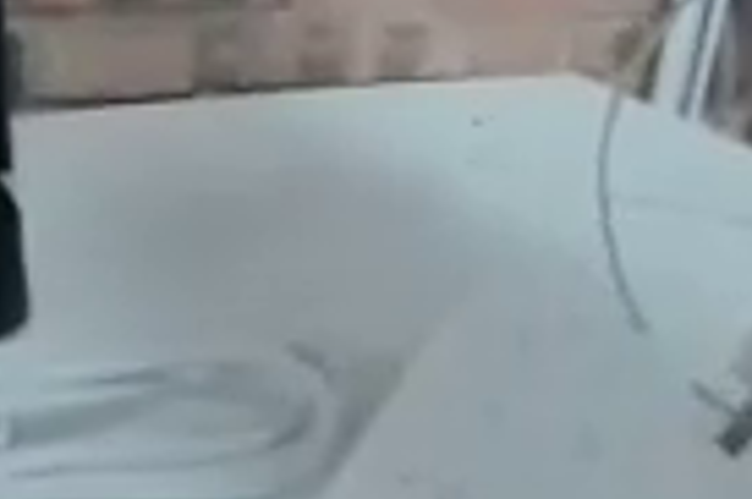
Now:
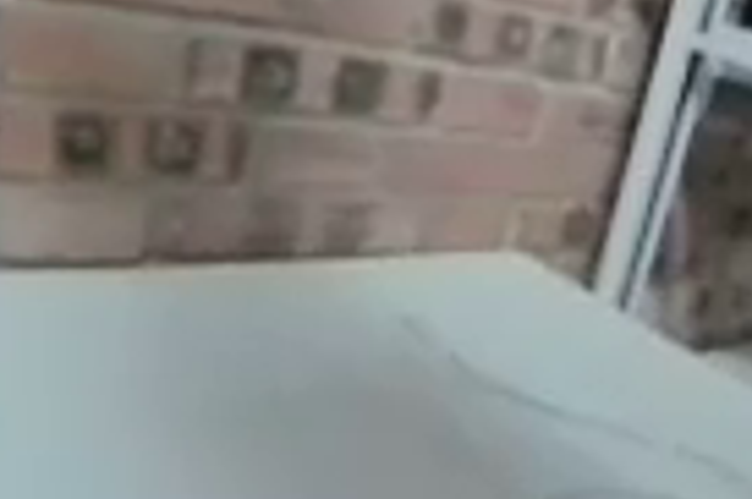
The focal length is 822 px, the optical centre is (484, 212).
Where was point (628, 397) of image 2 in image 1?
[710, 190]
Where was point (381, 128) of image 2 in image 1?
out of view
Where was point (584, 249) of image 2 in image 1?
[639, 67]
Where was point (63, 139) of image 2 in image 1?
out of view
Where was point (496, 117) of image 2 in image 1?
out of view
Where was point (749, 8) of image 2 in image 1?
out of view
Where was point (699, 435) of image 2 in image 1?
out of view
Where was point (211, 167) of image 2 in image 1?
out of view
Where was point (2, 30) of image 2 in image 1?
out of view
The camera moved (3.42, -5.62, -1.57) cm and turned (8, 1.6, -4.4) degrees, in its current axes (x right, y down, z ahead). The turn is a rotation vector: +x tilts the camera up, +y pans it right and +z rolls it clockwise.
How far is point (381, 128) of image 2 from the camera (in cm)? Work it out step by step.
In image 1: out of view, so can't triangulate
Depth ≈ 66.3 cm
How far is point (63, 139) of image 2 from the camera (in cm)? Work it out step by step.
In image 1: out of view, so can't triangulate
Depth ≈ 49.9 cm
